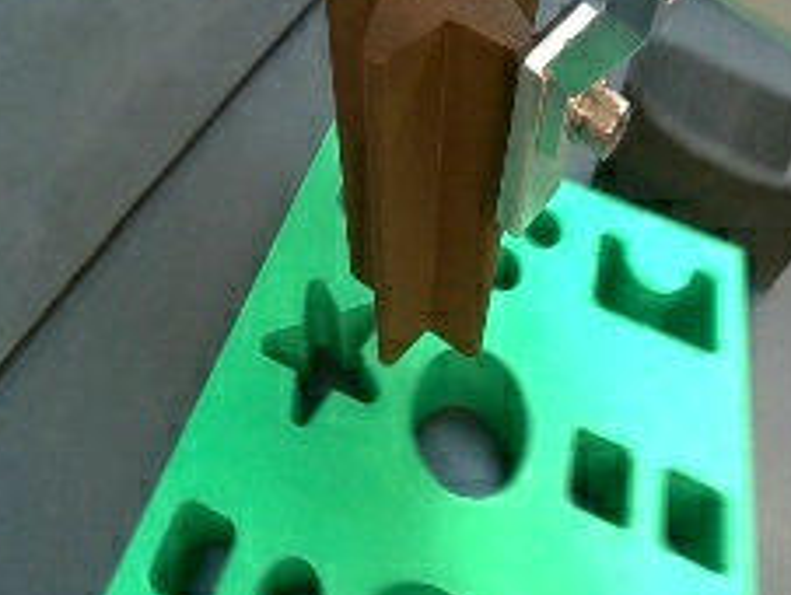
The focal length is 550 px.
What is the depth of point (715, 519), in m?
0.233
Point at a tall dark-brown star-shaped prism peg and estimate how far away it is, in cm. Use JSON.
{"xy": [432, 22], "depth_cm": 11.4}
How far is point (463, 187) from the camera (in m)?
0.137
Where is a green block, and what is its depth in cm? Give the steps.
Pixel: (610, 383)
Opposite edges: (201, 406), (747, 406)
Size in pixels = 747 - 201 = 546 px
Physical size: about 24.6 cm
Depth = focal length * physical size / size in pixels = 550 * 24.6 / 546 = 24.8 cm
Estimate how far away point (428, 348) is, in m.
0.254
